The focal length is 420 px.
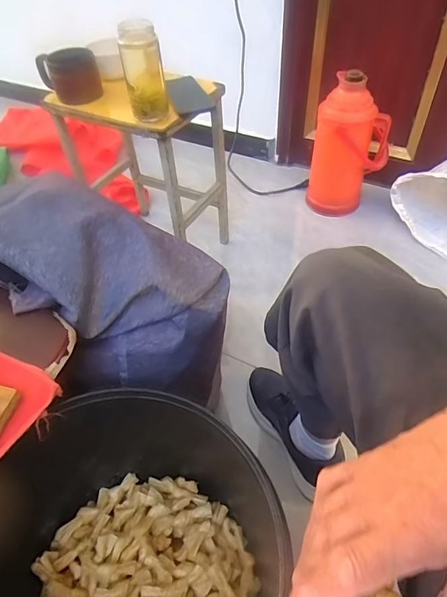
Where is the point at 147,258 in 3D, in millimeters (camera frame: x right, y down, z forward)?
(-97, -51, 534)

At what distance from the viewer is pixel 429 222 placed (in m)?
1.184

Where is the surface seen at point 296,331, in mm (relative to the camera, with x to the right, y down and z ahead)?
(73, 33, 420)

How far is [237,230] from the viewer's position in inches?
48.32

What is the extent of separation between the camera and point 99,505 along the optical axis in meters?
0.590

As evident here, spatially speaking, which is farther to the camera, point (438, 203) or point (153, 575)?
point (438, 203)

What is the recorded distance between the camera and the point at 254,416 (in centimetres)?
85.1

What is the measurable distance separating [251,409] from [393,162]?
0.923 m

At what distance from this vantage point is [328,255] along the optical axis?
0.434 meters

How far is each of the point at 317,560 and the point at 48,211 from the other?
45.1 centimetres

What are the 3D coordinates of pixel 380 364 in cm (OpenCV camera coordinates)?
(13.8, 5.8, 36.8)

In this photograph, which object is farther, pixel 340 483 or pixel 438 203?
pixel 438 203

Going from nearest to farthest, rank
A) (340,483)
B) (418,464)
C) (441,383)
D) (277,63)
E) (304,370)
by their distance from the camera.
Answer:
1. (418,464)
2. (340,483)
3. (441,383)
4. (304,370)
5. (277,63)

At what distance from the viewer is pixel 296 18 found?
1.012m

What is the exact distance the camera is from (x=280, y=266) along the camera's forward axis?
113.3 cm

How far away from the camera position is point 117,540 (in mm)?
540

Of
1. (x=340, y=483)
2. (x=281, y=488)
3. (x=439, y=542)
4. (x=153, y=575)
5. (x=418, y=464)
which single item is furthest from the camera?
(x=281, y=488)

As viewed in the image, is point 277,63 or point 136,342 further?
point 277,63

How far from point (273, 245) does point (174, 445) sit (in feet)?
2.301

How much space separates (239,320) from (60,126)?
0.578m

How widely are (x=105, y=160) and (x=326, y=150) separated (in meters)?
0.697

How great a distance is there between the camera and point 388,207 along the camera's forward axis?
1.233m

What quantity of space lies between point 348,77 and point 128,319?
0.840m
